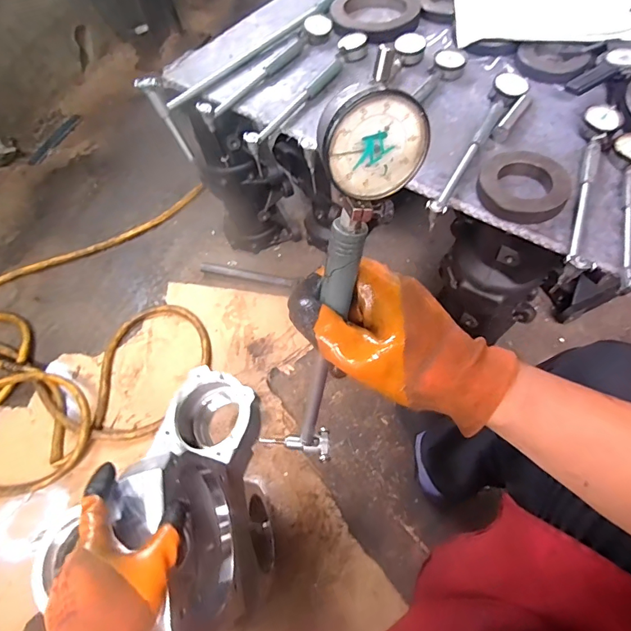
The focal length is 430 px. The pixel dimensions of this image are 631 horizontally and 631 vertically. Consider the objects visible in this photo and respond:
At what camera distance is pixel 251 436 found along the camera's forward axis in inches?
26.18

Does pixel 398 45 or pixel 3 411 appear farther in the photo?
pixel 3 411

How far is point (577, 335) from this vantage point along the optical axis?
3.194 feet

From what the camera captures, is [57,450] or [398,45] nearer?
[398,45]

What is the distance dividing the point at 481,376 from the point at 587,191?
1.447 feet

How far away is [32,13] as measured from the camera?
150.7 cm

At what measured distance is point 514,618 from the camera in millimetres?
398

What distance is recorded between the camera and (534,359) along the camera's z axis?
0.983m

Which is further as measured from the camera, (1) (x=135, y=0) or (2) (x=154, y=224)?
(1) (x=135, y=0)

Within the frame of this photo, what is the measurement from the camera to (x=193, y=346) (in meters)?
1.053

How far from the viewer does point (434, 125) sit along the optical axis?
26.73 inches

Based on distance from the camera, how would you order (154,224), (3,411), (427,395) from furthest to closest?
(154,224) → (3,411) → (427,395)

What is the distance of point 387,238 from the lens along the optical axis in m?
1.134

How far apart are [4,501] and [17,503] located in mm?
28

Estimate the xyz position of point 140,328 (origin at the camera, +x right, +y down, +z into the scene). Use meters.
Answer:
(-0.435, 0.031, 1.074)

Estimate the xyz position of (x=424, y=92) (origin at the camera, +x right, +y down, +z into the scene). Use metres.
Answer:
(0.179, -0.365, 0.688)

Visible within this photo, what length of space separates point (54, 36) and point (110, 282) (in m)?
1.113

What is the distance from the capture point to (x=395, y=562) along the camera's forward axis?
0.782 meters

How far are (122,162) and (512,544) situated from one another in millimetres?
1468

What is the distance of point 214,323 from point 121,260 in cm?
36.6

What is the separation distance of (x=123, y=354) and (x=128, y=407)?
0.434 ft

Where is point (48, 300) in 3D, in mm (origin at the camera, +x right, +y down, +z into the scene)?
(-711, -41, 1155)

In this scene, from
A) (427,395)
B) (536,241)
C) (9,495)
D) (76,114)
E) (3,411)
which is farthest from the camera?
(76,114)
